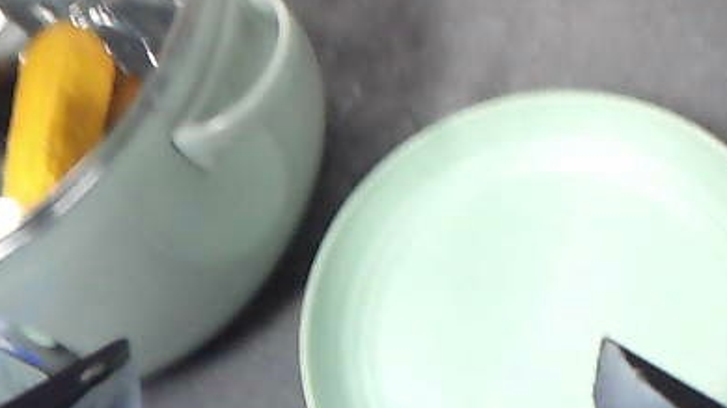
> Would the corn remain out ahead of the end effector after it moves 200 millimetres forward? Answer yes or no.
Yes
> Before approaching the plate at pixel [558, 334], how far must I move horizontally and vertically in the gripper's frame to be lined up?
Move 80 millimetres right and 107 millimetres down.
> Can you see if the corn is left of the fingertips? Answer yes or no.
Yes
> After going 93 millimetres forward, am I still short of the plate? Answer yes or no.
Yes
